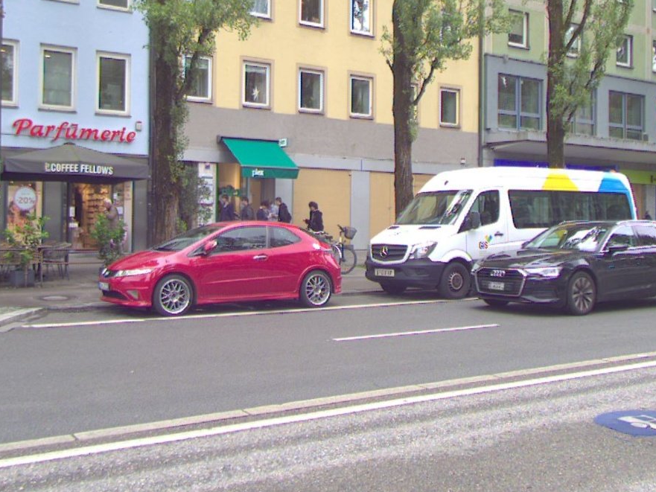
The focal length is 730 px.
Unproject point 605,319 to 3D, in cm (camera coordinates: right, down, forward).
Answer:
(387, 98, 1078)

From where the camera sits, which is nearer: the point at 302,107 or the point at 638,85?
the point at 302,107

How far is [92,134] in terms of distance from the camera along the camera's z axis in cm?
2150

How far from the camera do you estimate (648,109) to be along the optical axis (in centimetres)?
3710

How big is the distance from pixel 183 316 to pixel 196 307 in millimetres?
771

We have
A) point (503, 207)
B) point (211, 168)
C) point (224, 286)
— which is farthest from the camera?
point (211, 168)

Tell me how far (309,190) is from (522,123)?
9.49 metres

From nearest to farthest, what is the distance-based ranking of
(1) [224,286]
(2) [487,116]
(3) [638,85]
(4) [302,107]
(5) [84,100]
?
(1) [224,286] → (5) [84,100] → (4) [302,107] → (2) [487,116] → (3) [638,85]

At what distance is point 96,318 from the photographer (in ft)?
32.8

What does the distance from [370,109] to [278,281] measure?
53.8 feet

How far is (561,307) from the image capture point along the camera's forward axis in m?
12.1

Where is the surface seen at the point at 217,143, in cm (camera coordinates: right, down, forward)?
(-367, -327, 2388)

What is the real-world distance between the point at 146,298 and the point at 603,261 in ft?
24.4

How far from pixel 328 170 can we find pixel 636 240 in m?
14.8

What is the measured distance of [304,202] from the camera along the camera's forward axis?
26.0 meters

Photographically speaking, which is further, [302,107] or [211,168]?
[302,107]

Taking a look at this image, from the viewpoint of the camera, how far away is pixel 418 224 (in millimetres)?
14391

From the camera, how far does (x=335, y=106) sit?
1047 inches

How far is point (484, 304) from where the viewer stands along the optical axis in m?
12.5

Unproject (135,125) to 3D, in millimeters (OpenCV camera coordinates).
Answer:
(-5983, -3609, 22261)

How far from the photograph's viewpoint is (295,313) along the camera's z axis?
11411 mm

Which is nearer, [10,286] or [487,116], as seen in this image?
[10,286]

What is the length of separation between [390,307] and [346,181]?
15164mm
